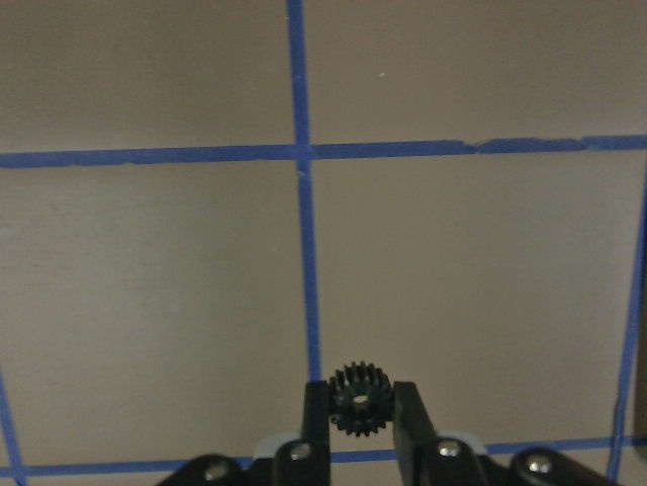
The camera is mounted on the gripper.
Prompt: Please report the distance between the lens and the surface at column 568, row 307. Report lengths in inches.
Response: 13.7

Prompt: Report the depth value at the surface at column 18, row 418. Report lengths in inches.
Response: 14.1

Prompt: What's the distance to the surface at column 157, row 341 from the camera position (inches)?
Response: 13.6

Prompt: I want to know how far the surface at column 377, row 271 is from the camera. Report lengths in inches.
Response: 13.3

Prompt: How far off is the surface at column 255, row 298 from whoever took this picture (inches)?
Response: 13.4

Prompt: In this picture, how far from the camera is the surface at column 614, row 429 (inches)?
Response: 14.8

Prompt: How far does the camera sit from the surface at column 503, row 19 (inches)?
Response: 11.7

